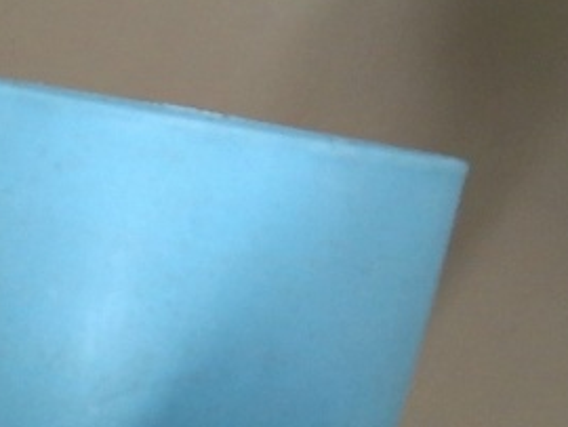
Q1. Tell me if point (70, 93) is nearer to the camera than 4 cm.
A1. no

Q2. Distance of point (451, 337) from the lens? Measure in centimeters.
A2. The camera is 52.6 cm from point (451, 337).

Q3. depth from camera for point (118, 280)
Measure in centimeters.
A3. I'd say 9.3 cm.

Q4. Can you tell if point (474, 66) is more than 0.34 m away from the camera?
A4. yes

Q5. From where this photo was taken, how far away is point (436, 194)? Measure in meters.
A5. It's roughly 0.105 m from the lens.

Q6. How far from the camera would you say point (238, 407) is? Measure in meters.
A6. The depth is 0.100 m.

